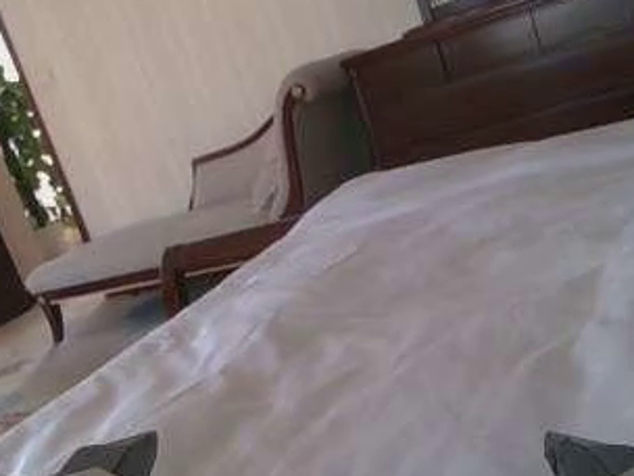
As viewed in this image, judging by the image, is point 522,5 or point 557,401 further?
point 522,5

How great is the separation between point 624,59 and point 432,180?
172.4 centimetres

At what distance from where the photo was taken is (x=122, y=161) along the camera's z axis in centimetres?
452.5

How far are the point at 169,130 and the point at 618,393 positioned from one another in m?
3.958

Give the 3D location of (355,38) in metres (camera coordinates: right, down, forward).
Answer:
(0.174, -0.898, 3.714)

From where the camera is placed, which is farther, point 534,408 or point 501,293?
point 501,293

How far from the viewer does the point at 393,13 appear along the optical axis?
360.3 cm

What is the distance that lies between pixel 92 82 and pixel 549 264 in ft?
13.088

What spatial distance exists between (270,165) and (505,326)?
113.87 inches

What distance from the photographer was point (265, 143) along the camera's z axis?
3.930 meters

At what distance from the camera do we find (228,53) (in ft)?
13.197

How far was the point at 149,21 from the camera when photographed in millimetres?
4158

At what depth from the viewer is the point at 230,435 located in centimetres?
68.4

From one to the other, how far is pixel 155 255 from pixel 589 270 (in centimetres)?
306.0

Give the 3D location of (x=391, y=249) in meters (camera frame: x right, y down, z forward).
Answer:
(0.097, 0.016, 1.076)

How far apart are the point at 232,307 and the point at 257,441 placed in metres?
0.453

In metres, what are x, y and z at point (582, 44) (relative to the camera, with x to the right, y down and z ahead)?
(0.926, -0.671, 2.859)

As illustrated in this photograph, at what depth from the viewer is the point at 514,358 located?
0.646m

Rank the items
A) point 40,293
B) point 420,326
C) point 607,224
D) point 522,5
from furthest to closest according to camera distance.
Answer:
point 40,293, point 522,5, point 607,224, point 420,326

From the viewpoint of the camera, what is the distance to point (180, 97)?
13.847ft

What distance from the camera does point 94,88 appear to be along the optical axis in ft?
14.582

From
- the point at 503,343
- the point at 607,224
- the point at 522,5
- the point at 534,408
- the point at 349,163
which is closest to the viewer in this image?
the point at 534,408

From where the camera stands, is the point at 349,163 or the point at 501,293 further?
the point at 349,163
